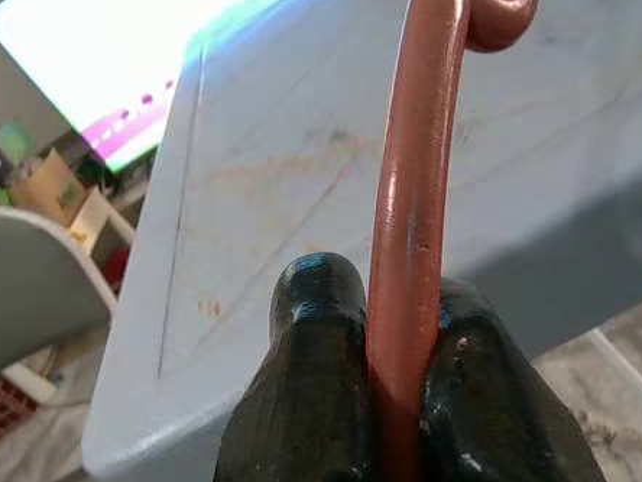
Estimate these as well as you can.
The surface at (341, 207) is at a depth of 23.7 cm.
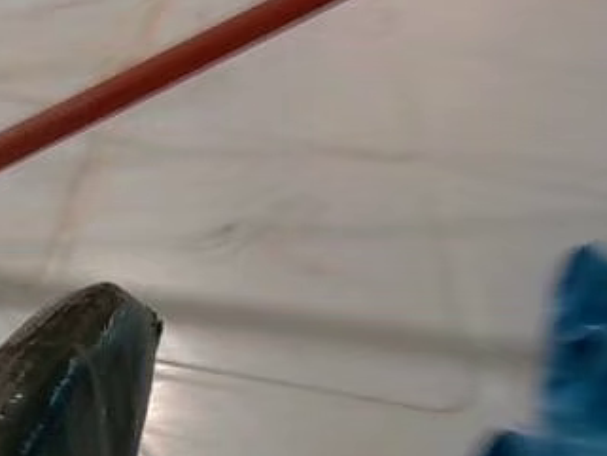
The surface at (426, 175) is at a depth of 25.6 cm.
